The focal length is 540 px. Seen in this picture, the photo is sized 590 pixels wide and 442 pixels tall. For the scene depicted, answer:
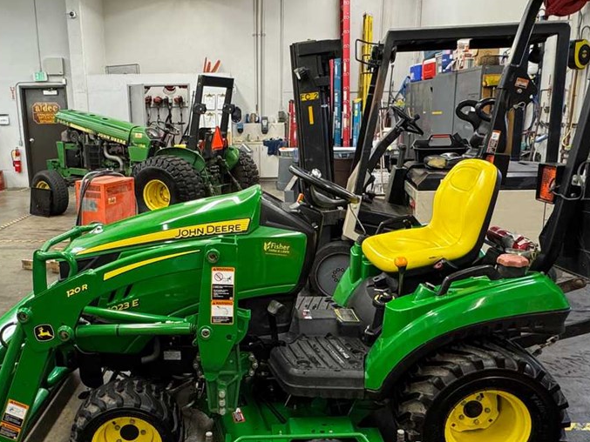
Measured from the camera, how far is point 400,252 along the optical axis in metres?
2.60

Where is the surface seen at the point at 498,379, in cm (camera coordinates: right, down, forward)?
(77, 61, 213)

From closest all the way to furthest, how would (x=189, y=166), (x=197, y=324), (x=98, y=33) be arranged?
(x=197, y=324)
(x=189, y=166)
(x=98, y=33)

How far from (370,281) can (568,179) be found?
97 cm

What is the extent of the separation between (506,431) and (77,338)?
178cm

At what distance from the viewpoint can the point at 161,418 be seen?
202cm

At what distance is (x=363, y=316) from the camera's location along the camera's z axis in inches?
102

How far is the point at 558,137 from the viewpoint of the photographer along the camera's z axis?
515cm

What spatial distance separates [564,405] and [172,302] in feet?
5.18

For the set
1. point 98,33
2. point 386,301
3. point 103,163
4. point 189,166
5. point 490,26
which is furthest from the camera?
point 98,33

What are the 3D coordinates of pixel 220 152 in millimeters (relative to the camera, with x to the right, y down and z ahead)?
(-1146, -1037, 8115)

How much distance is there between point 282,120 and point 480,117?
684 centimetres

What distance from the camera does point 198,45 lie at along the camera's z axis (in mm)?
11704

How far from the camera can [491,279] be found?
2.41m

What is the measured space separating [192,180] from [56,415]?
4.69m

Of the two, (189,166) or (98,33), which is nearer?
(189,166)

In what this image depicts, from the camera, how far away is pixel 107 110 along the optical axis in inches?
417

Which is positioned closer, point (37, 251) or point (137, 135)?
point (37, 251)

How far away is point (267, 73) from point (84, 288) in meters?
10.5

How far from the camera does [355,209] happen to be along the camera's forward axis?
4629 millimetres

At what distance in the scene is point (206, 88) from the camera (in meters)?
10.1

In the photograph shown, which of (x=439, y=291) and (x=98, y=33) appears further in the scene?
(x=98, y=33)

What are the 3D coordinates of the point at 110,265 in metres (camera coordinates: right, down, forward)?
(-0.71, 0.17, 2.01)
